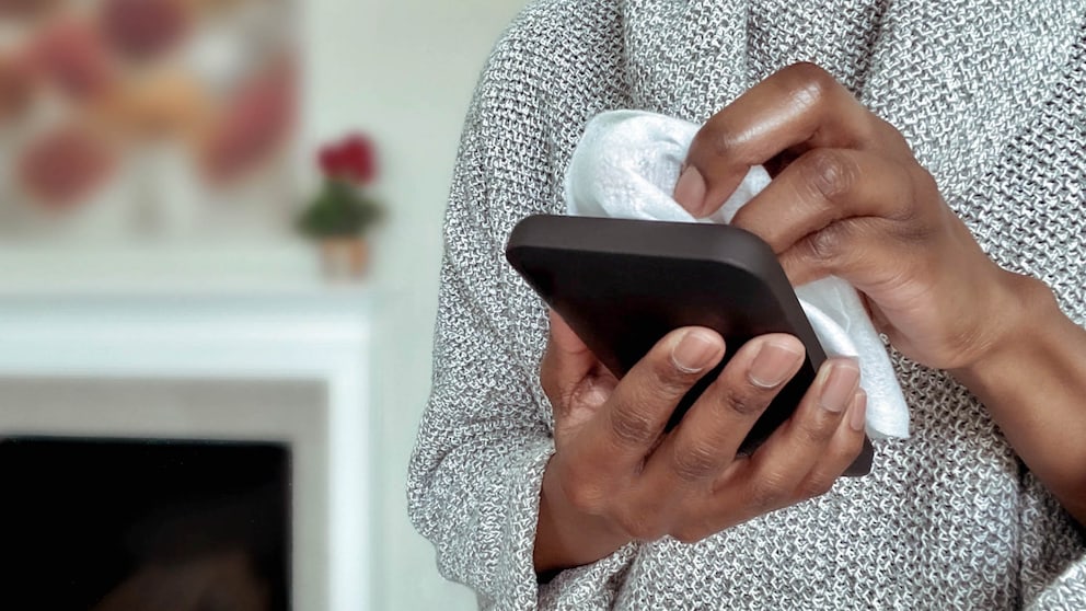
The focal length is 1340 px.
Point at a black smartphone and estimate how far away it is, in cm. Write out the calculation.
Position in the image: (667, 297)
Edge pixels: (512, 231), (870, 445)
Span in pixels = √((870 − 512)² + (445 − 231)²) = 417 px
Real span ≈ 13.2 cm
Depth = focal length × real span ÷ span in pixels = 1340 × 13.2 ÷ 417 = 42.4 cm
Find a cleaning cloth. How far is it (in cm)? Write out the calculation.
Position in the image: (644, 193)
Edge pixels: (588, 124), (907, 406)
Span in pixels = √((907 − 588)² + (406 − 124)²) = 426 px
Real span ≈ 14.7 cm
Depth = focal length × real span ÷ span in pixels = 1340 × 14.7 ÷ 426 = 46.2 cm
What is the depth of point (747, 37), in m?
0.616
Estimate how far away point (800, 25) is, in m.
0.598
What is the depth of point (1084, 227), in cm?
55.7
